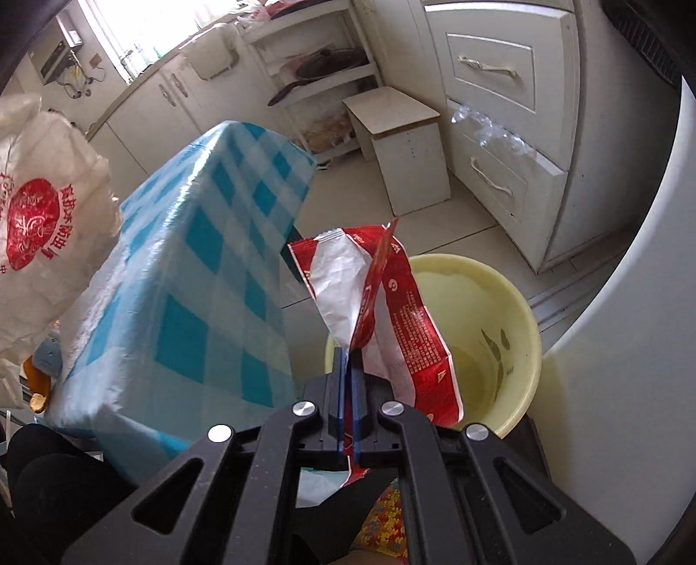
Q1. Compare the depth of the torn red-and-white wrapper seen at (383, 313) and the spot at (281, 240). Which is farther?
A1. The spot at (281, 240) is further.

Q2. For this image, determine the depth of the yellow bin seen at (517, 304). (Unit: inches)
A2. Depth: 9.1 in.

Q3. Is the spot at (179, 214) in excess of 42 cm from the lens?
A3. No

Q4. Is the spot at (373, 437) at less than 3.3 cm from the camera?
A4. No

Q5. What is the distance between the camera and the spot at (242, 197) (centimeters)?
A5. Estimated at 36.9 cm.

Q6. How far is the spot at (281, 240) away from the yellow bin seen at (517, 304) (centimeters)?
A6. approx 42.2 cm

